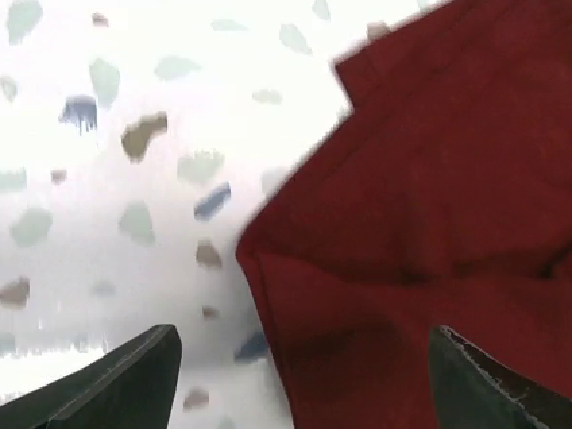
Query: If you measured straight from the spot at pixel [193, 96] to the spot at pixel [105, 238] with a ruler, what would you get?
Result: around 6.0 cm
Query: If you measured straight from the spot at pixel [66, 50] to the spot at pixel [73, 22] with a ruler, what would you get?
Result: around 1.0 cm
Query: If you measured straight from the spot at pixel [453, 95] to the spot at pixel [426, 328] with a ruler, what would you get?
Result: around 9.4 cm
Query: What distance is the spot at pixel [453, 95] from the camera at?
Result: around 21.1 cm
